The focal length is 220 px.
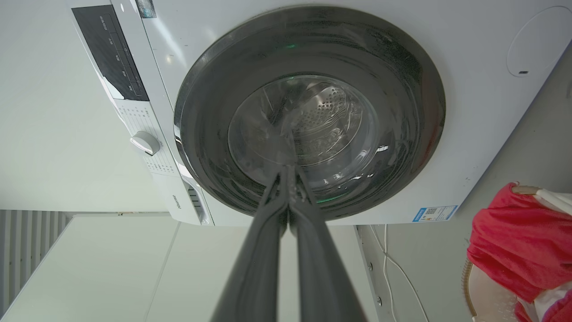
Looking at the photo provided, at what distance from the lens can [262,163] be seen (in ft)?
1.647

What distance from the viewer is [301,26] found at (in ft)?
0.837

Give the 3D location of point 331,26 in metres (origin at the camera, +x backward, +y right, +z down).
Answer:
(-0.255, 0.056, -0.154)

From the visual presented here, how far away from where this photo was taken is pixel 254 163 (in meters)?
0.498

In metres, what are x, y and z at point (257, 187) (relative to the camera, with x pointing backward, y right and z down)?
(-0.512, -0.062, 0.068)

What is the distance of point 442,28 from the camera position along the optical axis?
264mm

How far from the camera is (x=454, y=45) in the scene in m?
0.276

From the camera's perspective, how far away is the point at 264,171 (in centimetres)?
50.7

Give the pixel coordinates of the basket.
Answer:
(487,291)

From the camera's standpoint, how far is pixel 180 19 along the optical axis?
270mm

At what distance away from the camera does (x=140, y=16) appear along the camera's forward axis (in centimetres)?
27.0
